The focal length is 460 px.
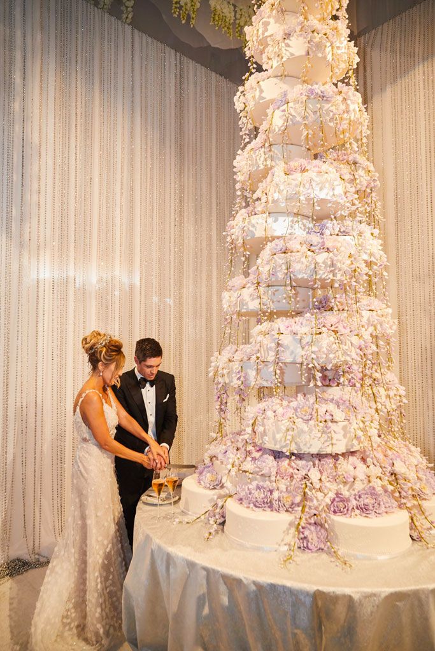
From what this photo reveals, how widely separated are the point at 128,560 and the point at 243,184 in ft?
8.19

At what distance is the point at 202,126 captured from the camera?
5285 mm

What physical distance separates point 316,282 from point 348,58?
1.41m

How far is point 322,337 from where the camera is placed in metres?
2.27

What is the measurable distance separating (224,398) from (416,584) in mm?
1431

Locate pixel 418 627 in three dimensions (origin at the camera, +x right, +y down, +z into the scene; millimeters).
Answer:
(759, 1146, 1726)

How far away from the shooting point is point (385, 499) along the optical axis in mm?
2123

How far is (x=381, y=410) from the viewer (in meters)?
2.54

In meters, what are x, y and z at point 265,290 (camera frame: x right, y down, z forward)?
(0.27, -0.20, 2.54)

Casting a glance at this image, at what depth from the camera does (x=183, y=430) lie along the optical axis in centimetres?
489

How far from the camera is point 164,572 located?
6.79 ft

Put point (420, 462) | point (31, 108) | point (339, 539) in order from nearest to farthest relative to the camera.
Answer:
1. point (339, 539)
2. point (420, 462)
3. point (31, 108)

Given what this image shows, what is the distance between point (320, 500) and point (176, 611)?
0.79 metres

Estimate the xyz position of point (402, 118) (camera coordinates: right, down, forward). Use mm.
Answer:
(1757, -1965, 4324)

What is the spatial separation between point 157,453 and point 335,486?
1151mm

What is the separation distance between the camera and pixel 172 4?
14.4 feet

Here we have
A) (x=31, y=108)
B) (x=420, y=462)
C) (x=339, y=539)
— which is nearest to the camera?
(x=339, y=539)

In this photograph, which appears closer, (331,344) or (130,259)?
(331,344)

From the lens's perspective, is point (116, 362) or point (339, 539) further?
point (116, 362)

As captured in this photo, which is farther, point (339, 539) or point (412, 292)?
point (412, 292)

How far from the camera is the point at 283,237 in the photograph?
2496 mm

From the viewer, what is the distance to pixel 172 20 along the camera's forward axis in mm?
4559

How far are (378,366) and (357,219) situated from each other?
0.85 m
